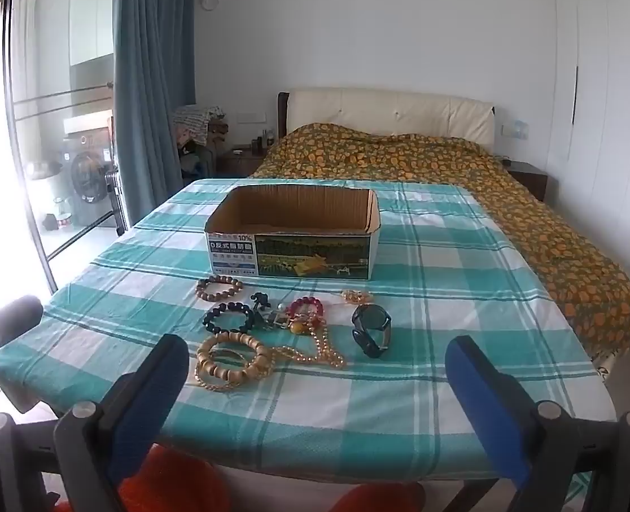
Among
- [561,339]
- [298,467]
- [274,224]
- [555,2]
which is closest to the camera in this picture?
[298,467]

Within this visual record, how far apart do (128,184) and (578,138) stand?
322.8 centimetres

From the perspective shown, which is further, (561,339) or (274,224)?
(274,224)

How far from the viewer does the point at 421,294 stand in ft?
1.736

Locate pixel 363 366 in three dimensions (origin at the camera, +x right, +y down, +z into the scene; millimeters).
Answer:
(59, 133, 402)

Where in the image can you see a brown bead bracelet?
(220,287)

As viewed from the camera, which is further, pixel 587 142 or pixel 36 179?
pixel 36 179

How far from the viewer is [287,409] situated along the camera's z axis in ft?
1.135

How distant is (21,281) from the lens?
152.2 centimetres

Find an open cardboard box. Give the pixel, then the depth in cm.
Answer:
(293, 236), 53.6 cm

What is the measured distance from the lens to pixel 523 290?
516 millimetres

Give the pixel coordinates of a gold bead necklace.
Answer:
[321, 353]

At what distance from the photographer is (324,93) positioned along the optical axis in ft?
8.008

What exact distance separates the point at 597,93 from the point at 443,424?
264.0 centimetres

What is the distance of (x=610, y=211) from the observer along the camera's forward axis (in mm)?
1673

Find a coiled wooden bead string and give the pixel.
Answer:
(232, 360)

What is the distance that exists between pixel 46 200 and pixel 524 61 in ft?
14.245

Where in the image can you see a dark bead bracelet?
(229,317)

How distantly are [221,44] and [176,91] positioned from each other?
55.7 centimetres

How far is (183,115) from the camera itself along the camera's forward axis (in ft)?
8.104

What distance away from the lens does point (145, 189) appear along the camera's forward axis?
193.9 centimetres

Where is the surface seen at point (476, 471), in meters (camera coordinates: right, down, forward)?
(0.163, 0.223, 0.277)

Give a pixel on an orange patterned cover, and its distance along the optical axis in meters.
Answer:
[434,158], 2.259 meters
